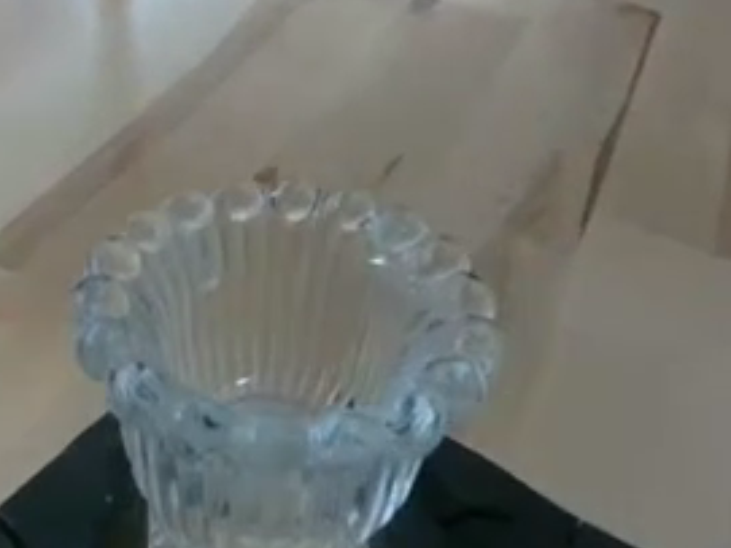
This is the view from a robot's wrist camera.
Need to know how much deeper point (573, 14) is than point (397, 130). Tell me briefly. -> 87 millimetres behind.
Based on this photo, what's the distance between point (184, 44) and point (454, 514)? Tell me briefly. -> Approximately 251 millimetres.
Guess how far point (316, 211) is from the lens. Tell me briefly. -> Somewhere near 101 millimetres.
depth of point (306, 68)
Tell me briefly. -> Somewhere near 300 millimetres.
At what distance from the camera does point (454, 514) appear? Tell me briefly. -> Approximately 80 millimetres.
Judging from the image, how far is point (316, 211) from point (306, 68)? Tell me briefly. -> Just about 210 millimetres.
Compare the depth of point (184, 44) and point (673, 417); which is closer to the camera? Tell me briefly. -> Going with point (673, 417).
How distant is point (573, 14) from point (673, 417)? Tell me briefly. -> Around 206 millimetres, point to point.
